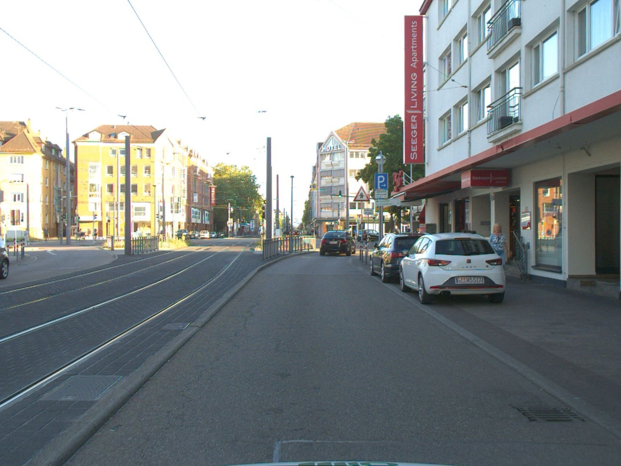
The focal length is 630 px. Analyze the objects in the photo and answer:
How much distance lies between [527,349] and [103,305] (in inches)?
318

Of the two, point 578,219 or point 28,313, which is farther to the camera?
point 578,219

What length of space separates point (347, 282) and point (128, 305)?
768cm

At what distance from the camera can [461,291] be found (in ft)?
41.8

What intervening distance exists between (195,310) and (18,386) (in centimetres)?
550

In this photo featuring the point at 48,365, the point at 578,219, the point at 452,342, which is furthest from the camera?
the point at 578,219

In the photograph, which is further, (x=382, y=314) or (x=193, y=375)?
(x=382, y=314)

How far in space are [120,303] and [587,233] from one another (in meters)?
11.4

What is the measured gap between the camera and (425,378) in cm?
665

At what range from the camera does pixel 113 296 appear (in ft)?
45.9

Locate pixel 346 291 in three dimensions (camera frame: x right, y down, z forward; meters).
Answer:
(0.93, 1.42, 16.06)

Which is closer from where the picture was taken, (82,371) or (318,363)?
(82,371)

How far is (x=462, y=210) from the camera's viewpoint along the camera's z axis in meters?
27.9

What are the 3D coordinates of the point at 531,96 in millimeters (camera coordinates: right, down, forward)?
(6480, -3811, 18300)

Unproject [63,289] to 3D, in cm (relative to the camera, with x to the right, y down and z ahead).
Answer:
(-621, 134, 1582)

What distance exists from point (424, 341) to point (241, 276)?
11235mm

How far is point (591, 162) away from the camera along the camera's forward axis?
14.7 metres

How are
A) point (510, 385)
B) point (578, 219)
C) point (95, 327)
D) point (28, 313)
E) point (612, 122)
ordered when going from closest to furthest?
1. point (510, 385)
2. point (95, 327)
3. point (28, 313)
4. point (612, 122)
5. point (578, 219)

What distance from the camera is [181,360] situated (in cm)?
738

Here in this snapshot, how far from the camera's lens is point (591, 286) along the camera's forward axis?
14619 mm

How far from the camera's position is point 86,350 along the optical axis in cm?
762

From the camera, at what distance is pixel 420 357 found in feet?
25.4

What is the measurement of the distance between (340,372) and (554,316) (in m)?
5.61
